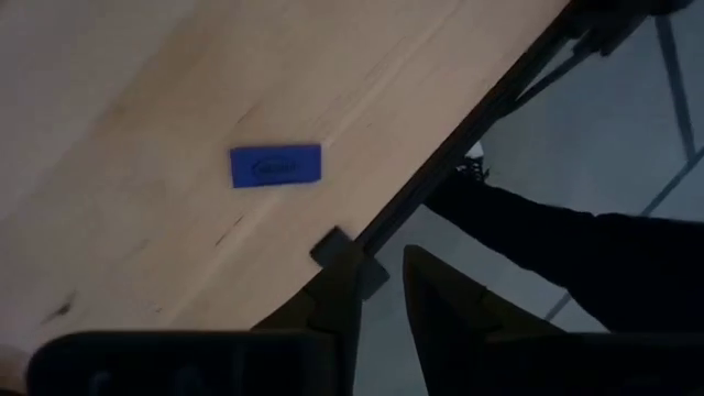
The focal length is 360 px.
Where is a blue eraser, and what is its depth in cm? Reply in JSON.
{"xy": [284, 164], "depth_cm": 19.6}
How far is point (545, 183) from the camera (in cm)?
144.1
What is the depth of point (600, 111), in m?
1.422
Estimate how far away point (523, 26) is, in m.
0.228
